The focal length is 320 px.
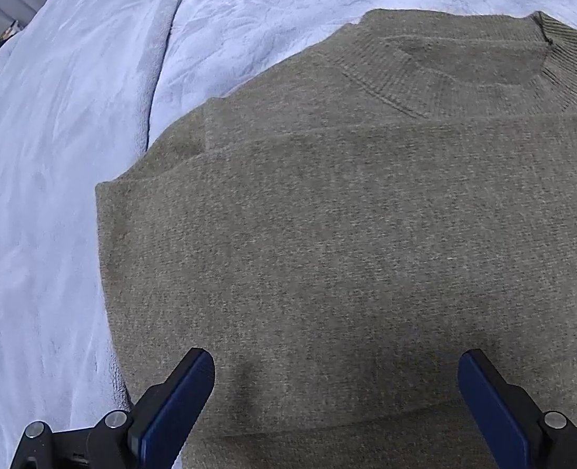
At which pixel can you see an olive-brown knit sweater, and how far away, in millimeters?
(385, 244), 118 millimeters

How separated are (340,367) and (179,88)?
0.208 meters

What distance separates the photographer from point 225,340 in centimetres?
12.3

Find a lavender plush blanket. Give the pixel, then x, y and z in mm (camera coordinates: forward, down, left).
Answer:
(68, 164), at (243, -67, 202)

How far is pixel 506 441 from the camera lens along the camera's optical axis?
5.7 centimetres

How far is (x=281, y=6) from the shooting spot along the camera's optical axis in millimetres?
196

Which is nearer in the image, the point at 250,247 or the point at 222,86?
the point at 250,247

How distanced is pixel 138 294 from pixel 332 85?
137 mm

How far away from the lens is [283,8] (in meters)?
0.195

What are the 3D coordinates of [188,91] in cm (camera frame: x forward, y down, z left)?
(20.5, -10.0, 7.2)

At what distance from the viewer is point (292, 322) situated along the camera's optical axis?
0.388 ft

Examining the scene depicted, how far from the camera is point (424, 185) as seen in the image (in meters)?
0.120

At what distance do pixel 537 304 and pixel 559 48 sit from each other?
0.167 meters

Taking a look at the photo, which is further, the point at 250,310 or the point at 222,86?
the point at 222,86

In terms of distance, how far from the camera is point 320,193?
12.9cm

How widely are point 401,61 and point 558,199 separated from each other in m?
0.102

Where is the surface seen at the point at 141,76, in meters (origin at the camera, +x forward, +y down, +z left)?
(0.233, -0.134, 0.128)

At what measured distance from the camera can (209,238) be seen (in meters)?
0.136
